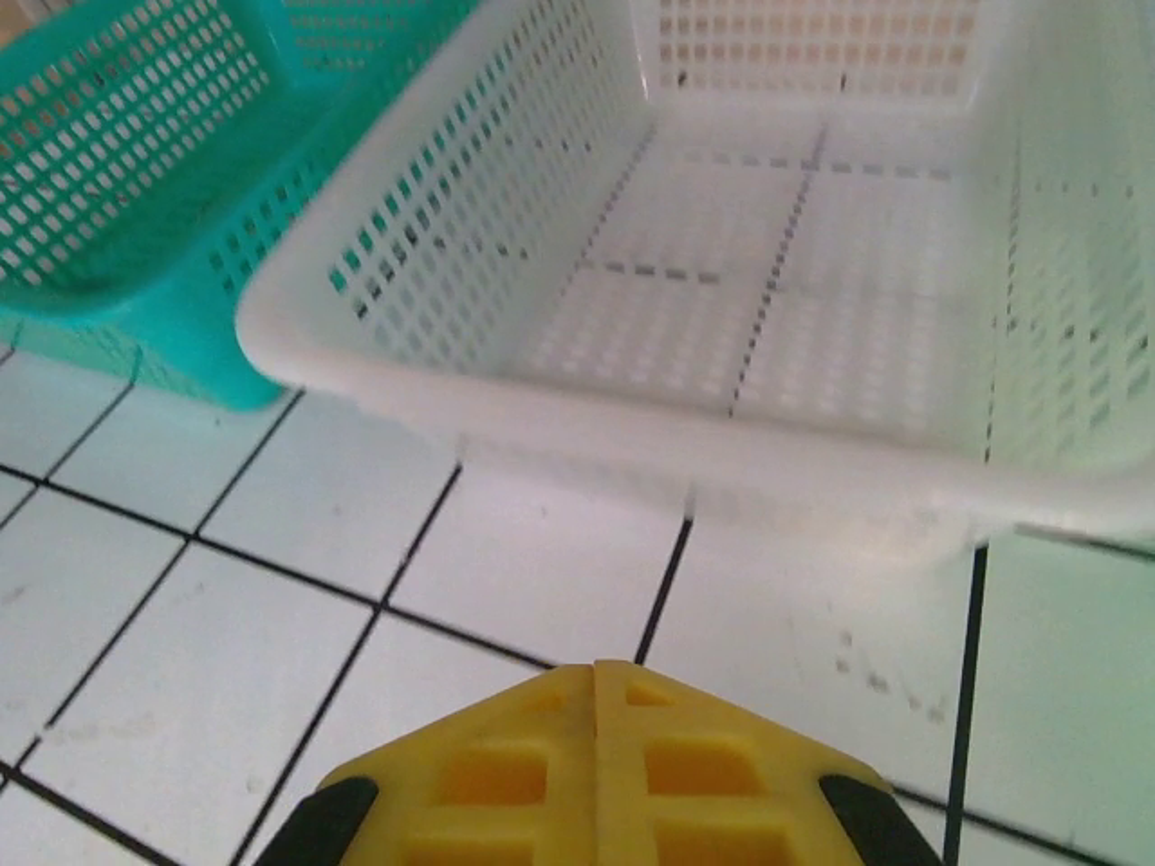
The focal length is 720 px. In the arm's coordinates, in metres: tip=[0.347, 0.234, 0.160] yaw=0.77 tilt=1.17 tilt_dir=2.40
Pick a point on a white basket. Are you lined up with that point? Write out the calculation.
White basket: at (800, 262)
Going straight down, the gripper lands: below the picture
Gap right in the picture ≈ 0.085 m
Gap up in the picture ≈ 0.248 m
Picture right, in the arm's axes = (cos(yaw), sin(yaw)) = (cos(0.77), sin(0.77)) = (0.718, 0.696)
Picture up, in the arm's axes = (-sin(yaw), cos(yaw)) = (-0.696, 0.718)
Move = gap right · picture right + gap up · picture up = 0.085 · (0.718, 0.696) + 0.248 · (-0.696, 0.718) = (-0.112, 0.237) m
Target = tip + move = (0.347, 0.234) + (-0.112, 0.237) = (0.235, 0.471) m
Distance to move = √((-0.112)² + 0.237²) = 0.262 m
Lined up (within 0.02 m)? 0.262 ≥ 0.02, so no
